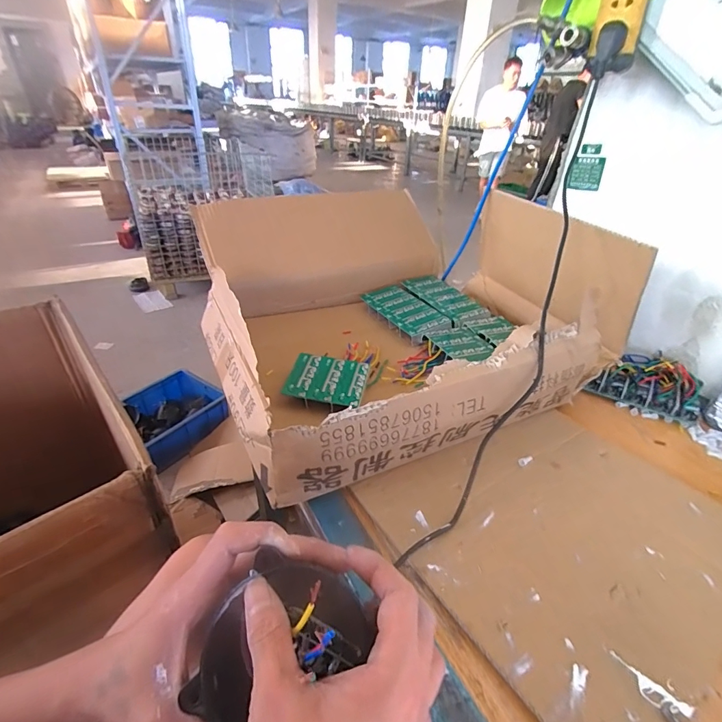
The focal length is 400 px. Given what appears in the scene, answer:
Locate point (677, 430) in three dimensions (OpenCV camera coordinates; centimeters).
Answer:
(46.1, 10.1, 58.9)

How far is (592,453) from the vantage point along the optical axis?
1.731ft

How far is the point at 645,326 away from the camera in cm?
71.6

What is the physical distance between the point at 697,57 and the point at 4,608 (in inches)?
40.57

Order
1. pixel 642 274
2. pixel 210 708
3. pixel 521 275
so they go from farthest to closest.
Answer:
pixel 521 275
pixel 642 274
pixel 210 708

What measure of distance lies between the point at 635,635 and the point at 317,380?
1.295 ft

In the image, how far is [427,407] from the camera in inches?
17.25

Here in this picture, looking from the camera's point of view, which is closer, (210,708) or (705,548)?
(210,708)

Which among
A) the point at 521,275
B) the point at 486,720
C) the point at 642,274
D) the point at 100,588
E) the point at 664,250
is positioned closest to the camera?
the point at 486,720

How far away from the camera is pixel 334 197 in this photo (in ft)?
2.812

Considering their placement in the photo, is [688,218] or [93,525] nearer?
[93,525]

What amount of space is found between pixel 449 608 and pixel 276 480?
7.99 inches

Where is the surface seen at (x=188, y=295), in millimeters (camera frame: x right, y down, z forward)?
(-1154, -441, 2701)

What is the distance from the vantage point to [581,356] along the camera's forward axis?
1.731 ft

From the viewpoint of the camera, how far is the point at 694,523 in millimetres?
436

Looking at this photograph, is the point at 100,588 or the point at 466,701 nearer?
the point at 466,701

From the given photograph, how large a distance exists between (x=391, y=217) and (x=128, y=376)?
5.676 feet

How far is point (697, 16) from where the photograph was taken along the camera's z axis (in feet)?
1.678

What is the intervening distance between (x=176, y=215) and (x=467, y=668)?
2718mm

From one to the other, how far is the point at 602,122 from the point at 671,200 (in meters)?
0.191

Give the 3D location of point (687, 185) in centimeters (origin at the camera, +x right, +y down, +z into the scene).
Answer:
(49.0, -26.4, 60.7)

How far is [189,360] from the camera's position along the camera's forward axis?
6.952 feet

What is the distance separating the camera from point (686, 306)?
0.655m
